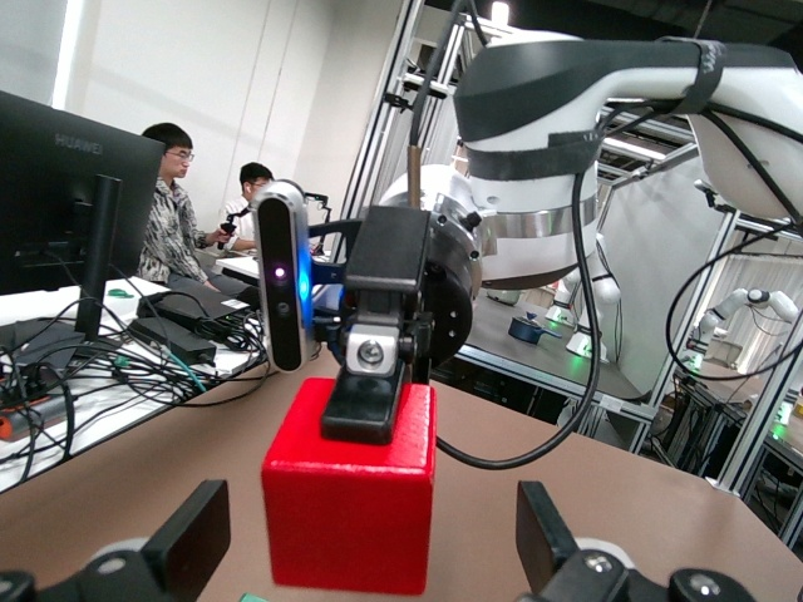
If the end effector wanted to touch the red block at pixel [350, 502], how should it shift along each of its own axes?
Left: 0.4 inches, down: 0.4 inches, forward: 0.4 inches.
